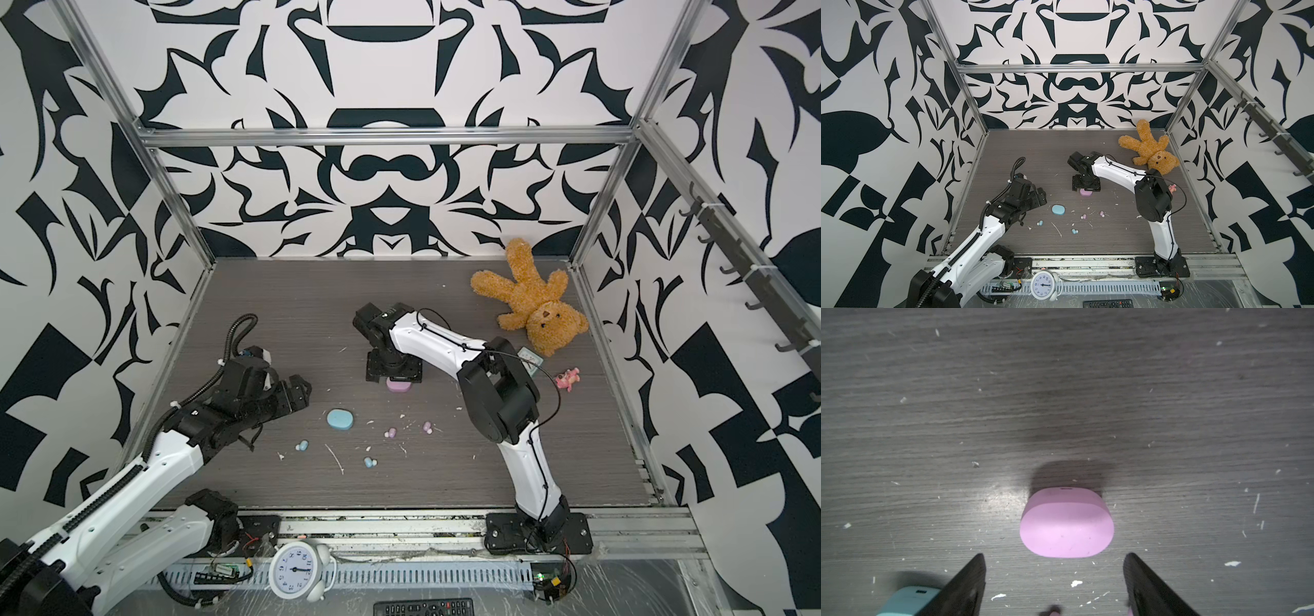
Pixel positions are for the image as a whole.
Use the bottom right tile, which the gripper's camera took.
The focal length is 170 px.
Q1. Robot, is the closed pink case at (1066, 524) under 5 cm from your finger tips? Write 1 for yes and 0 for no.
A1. 1

